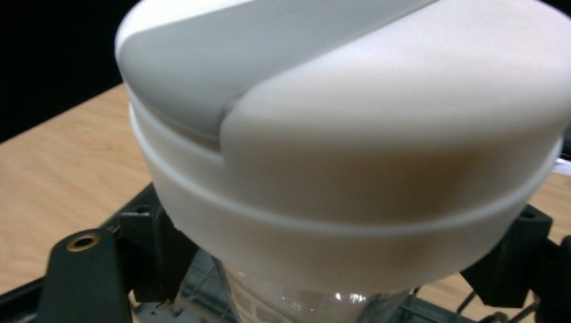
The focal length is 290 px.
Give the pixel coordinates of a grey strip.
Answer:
(256, 46)

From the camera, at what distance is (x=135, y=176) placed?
1.153 feet

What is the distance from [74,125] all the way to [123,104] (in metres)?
0.08

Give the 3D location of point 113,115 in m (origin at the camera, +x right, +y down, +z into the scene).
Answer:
(-0.271, -0.073, 0.461)

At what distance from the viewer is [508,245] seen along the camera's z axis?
0.224ft

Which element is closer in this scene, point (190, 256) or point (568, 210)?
point (190, 256)

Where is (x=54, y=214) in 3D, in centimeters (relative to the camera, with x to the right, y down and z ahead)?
(-24.4, 5.7, 30.8)

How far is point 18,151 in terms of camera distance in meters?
0.39

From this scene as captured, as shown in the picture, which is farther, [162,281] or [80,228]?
[80,228]

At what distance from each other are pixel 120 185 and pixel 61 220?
6.5 centimetres

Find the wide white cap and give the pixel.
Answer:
[376,135]

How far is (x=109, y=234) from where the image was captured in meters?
0.07

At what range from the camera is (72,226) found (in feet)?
0.97

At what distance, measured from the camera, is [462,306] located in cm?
23.2

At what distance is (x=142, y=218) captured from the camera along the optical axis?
6.8 centimetres

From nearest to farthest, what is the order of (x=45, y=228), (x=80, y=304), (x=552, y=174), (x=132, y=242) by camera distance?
(x=80, y=304)
(x=132, y=242)
(x=45, y=228)
(x=552, y=174)

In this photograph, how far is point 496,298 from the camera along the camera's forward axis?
7.2cm

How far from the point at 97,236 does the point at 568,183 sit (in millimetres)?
463

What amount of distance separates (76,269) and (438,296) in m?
0.26
